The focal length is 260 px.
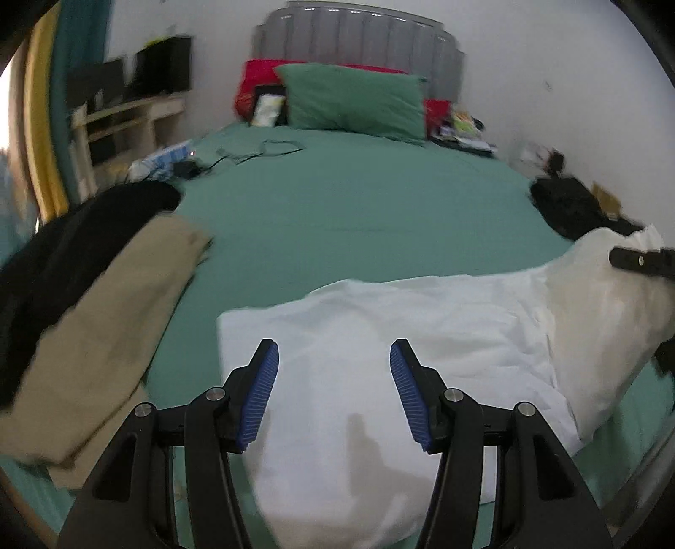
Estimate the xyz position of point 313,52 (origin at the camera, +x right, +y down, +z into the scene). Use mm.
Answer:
(-134, -1402, 1181)

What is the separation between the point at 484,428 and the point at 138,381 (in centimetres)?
22.1

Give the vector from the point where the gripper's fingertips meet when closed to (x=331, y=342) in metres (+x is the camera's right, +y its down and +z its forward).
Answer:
(-0.002, 0.017, 0.071)

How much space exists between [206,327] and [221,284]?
0.182 ft

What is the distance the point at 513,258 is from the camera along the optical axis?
1.139 feet

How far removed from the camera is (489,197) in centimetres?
56.2

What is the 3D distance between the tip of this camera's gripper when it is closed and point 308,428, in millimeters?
68

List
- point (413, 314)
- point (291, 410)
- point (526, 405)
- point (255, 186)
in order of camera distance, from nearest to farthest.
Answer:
1. point (526, 405)
2. point (291, 410)
3. point (413, 314)
4. point (255, 186)

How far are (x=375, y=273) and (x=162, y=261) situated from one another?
0.216 metres

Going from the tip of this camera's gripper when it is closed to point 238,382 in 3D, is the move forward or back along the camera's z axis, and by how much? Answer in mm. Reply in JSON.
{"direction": "back", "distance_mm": 47}

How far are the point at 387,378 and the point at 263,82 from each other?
4.420 ft

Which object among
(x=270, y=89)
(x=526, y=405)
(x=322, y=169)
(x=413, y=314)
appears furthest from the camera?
(x=270, y=89)

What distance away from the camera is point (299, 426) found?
0.150 m

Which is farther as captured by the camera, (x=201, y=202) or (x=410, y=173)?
(x=410, y=173)

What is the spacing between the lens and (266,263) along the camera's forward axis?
0.918 ft

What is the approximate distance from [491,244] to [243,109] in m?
1.243

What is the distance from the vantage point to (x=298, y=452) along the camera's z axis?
13.6 centimetres

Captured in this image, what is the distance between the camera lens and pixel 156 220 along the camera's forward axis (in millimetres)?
210

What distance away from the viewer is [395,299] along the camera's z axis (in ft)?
0.764

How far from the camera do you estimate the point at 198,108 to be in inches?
52.85

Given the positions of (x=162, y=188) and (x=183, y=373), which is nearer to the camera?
(x=183, y=373)

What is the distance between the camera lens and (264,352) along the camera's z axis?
4.08 inches

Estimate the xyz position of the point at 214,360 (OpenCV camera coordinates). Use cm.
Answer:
(-9.5, 6.5, 18.3)

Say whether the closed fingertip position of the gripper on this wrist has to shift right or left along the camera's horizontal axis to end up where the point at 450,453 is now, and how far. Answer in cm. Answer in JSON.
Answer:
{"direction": "right", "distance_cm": 3.0}

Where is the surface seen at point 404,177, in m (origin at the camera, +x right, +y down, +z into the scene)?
(0.163, -0.231, 0.566)

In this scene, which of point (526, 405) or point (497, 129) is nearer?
point (526, 405)

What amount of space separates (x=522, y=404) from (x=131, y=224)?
0.291m
